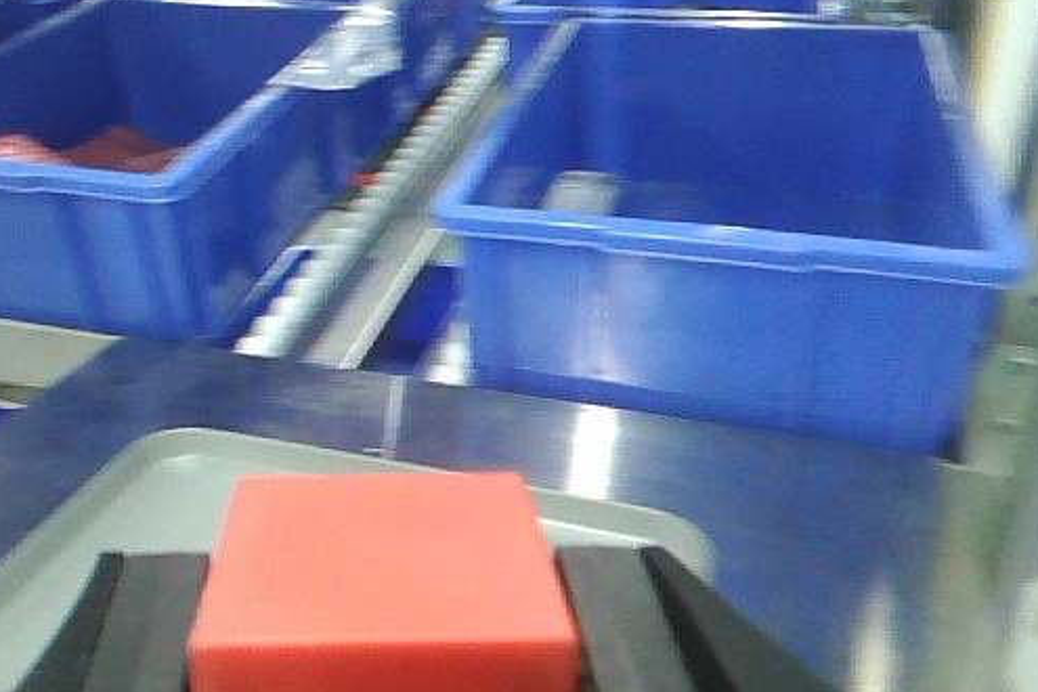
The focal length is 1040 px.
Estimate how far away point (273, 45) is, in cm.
115.8
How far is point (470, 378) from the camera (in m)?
0.76
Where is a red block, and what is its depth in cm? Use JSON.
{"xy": [384, 669], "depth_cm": 9.1}
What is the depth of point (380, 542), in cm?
10.5
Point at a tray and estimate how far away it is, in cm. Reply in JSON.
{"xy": [53, 594], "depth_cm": 55.7}
